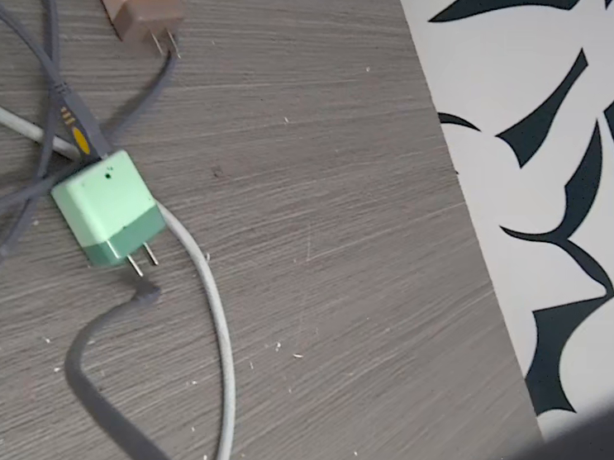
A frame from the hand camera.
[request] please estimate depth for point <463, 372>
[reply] 20.2 inches.
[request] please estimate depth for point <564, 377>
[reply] 24.2 inches.
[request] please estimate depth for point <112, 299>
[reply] 11.8 inches.
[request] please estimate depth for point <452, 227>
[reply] 22.4 inches.
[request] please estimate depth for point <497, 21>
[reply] 23.8 inches.
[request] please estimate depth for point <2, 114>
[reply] 11.1 inches.
